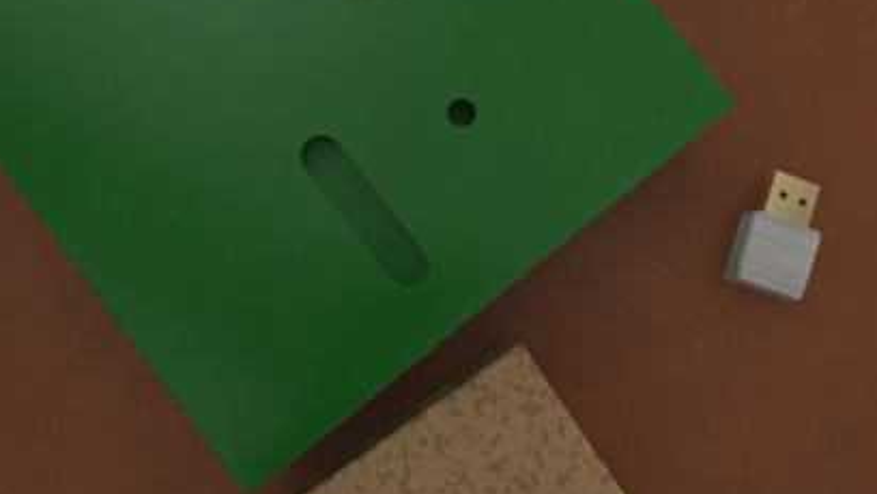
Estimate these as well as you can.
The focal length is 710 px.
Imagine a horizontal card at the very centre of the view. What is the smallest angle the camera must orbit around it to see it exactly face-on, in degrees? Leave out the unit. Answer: 4
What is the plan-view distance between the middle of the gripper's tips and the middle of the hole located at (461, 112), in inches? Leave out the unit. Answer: 3.4
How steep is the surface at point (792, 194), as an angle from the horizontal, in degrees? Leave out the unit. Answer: 0
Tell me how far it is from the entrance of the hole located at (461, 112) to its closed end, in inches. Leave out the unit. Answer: 0.3
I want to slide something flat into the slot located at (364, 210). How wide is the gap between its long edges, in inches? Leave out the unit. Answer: 0.4
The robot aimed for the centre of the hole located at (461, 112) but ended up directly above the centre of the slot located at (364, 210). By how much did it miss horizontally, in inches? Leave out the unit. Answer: 1.2
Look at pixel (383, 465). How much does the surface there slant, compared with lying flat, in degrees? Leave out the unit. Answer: 0
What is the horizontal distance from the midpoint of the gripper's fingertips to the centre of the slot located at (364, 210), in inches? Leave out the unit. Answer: 2.8
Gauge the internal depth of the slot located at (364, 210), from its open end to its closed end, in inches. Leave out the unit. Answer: 0.2
